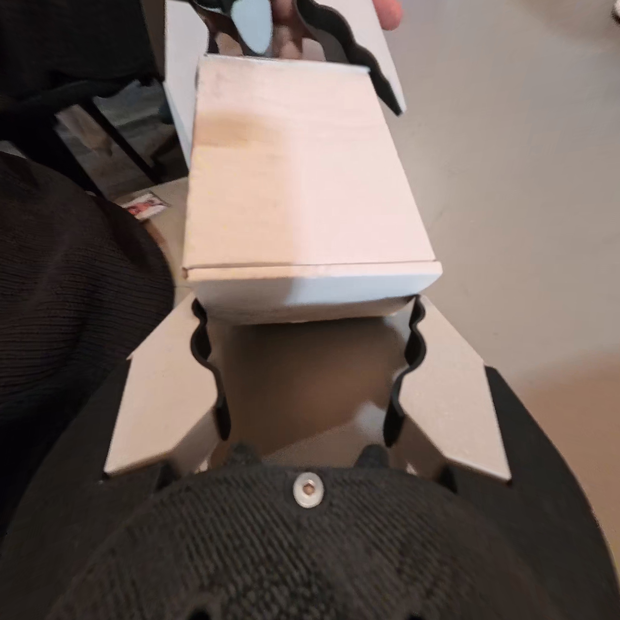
I wonder if the spot at [25, 617] is further away from the camera than the spot at [327, 174].
Answer:
No.
I wonder if the spot at [556, 584] is further away from the camera than the spot at [213, 336].
Answer:
No.
I wonder if the spot at [587, 22] is further away from the camera than the spot at [519, 616].
Answer:
Yes.
If I'm looking through this camera, how far away is the spot at [52, 339]? A rough figure will do.
Answer:
About 20 centimeters.
